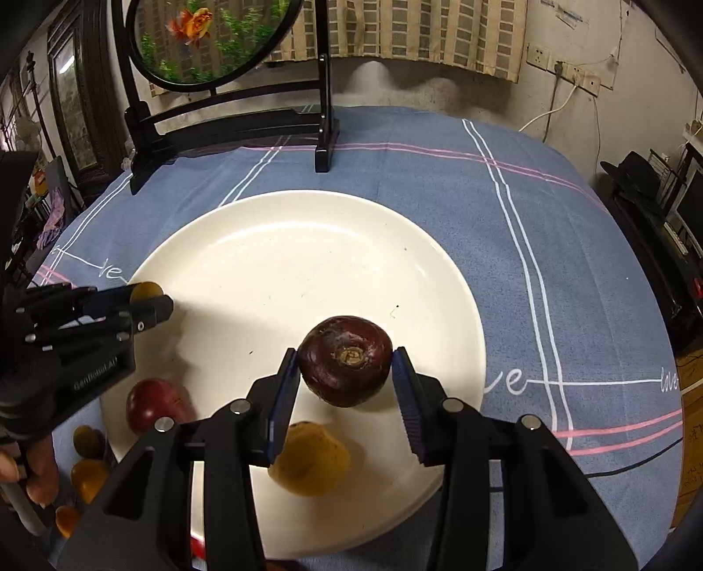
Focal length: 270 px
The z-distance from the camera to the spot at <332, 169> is 309 millimeters.
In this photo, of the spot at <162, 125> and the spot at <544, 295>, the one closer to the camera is the spot at <544, 295>.
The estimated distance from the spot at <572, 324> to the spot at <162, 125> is 1592 millimeters.
